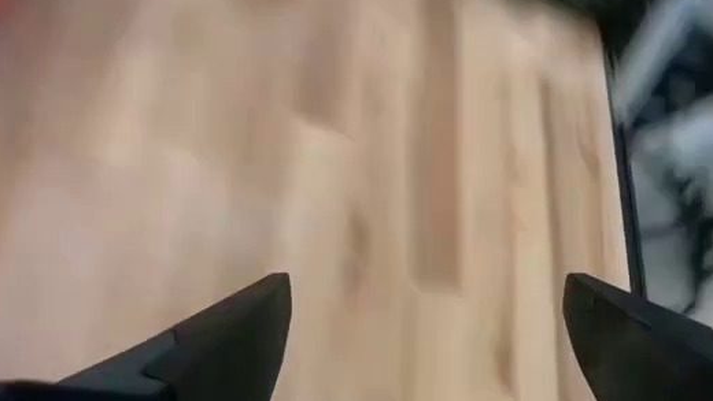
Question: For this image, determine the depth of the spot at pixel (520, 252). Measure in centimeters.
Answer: 33.9

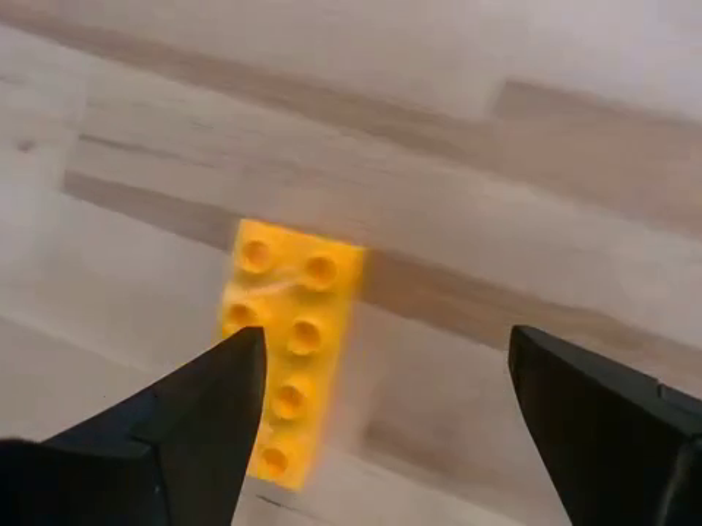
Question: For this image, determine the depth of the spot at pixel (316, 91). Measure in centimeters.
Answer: 13.5

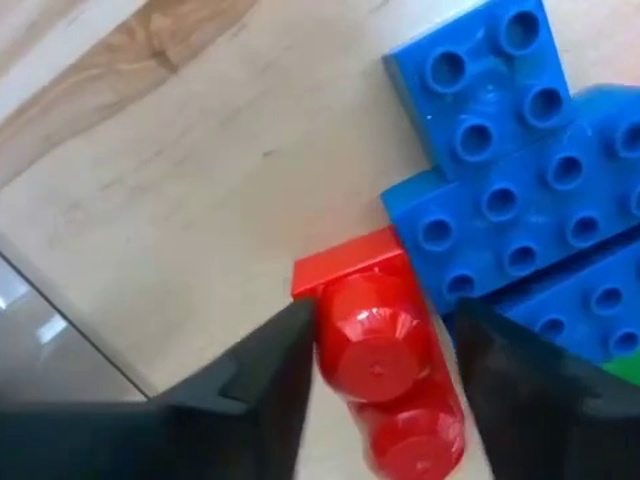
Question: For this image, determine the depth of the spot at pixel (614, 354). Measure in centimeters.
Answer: 10.0

